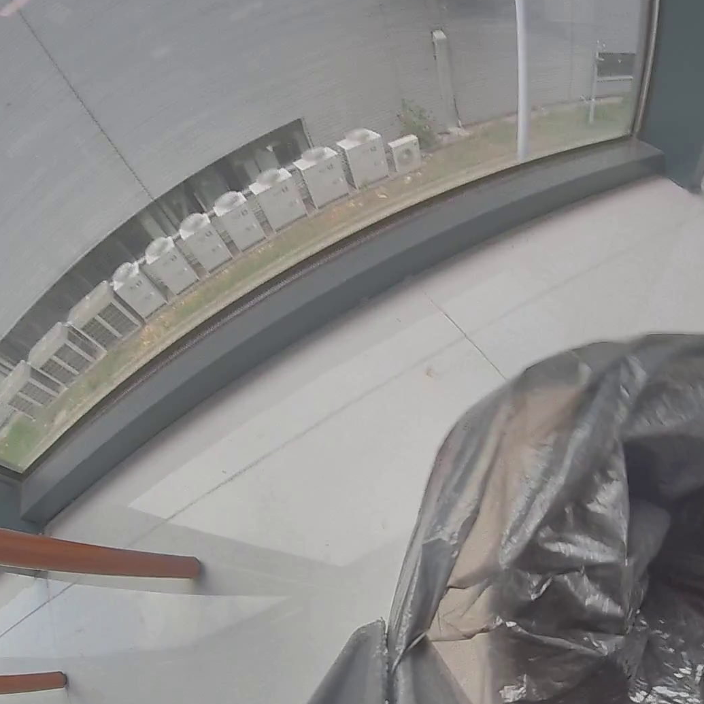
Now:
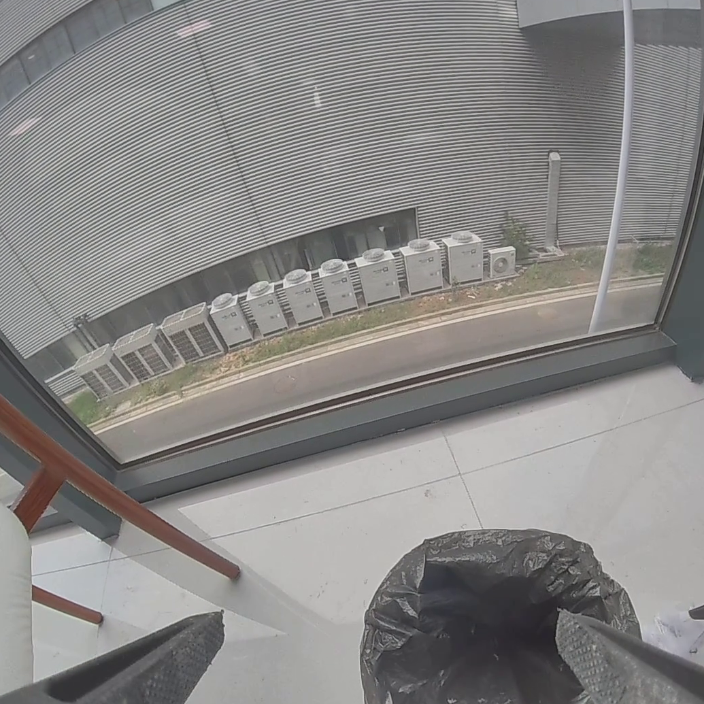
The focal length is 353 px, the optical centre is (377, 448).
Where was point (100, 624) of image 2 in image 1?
[66, 686]
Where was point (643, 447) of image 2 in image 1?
[671, 263]
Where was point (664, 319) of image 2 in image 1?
[641, 127]
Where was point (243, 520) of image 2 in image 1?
[191, 486]
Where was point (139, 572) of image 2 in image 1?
[85, 604]
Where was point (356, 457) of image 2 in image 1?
[313, 354]
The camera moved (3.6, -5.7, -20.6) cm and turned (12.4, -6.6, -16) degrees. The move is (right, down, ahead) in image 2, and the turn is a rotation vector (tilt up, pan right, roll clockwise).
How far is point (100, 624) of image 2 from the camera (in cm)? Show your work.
In image 1: (66, 686)
Lens distortion: too large to triangulate
Depth: about 56.6 cm
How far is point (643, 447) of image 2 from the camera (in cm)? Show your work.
In image 1: (671, 263)
Lens distortion: too large to triangulate
Depth: about 60.7 cm
